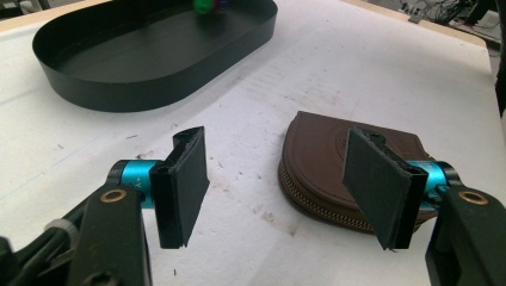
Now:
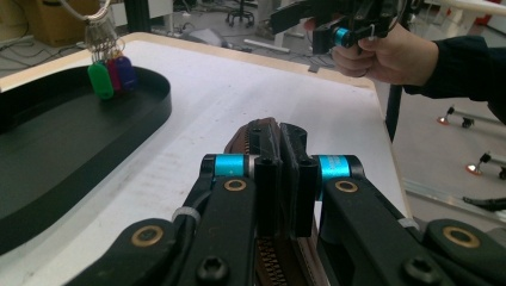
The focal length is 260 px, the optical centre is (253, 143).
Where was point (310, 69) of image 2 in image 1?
[411, 19]
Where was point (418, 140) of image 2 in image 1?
out of view
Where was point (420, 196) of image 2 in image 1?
hidden
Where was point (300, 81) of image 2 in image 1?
[400, 27]
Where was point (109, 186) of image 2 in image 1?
[225, 80]
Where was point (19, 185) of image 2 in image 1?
[157, 66]
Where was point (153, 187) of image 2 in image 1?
[261, 88]
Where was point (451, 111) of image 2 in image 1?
out of view
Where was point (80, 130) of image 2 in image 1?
[197, 35]
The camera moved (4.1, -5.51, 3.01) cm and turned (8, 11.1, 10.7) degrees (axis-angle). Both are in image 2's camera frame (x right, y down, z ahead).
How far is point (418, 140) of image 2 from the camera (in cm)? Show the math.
Same point in image 1: out of view, so can't triangulate
Depth by eye: about 166.8 cm
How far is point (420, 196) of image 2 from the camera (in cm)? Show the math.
Same point in image 1: hidden, so can't triangulate
Depth by eye: about 124.7 cm
